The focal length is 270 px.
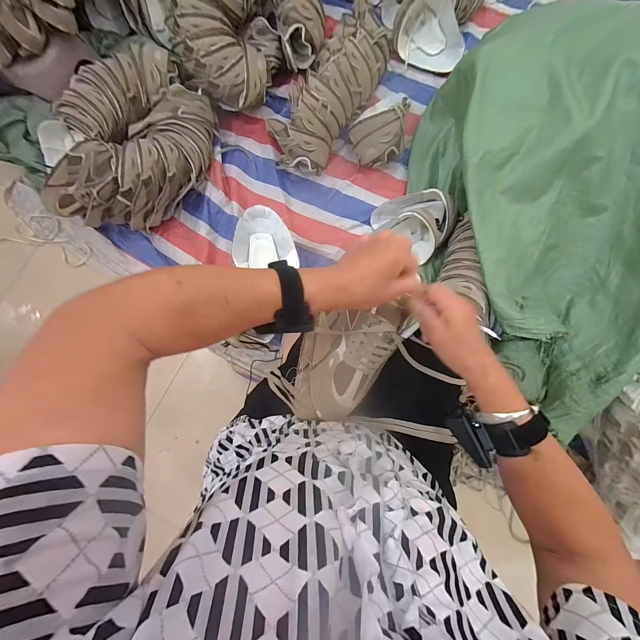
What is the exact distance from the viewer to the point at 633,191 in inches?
24.19

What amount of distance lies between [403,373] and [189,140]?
869 millimetres

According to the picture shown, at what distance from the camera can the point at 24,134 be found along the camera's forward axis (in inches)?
31.56

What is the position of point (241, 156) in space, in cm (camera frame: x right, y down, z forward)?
(-25.7, -53.6, 89.6)

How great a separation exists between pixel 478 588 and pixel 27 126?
140.0 centimetres

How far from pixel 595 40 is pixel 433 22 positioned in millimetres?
511

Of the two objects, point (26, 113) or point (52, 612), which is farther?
point (26, 113)

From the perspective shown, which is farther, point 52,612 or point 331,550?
point 331,550

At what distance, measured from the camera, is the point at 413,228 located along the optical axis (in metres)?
0.824

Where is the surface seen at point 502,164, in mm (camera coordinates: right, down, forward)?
(445, -378, 668)

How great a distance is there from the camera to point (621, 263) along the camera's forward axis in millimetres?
636

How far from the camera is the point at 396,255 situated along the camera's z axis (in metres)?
0.286

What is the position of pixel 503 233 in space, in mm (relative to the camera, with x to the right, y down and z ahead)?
(457, -215, 681)

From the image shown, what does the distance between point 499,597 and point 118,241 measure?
1.131 m

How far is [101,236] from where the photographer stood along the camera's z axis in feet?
2.830

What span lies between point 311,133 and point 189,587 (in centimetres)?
90.8

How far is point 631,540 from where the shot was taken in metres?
0.581

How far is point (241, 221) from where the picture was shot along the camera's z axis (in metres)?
0.716

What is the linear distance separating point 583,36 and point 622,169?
1.026 ft

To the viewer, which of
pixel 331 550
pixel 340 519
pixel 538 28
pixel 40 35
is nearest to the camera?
pixel 331 550

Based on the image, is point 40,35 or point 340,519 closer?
point 340,519

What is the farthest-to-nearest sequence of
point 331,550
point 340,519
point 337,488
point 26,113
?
1. point 26,113
2. point 337,488
3. point 340,519
4. point 331,550

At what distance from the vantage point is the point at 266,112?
92.2cm
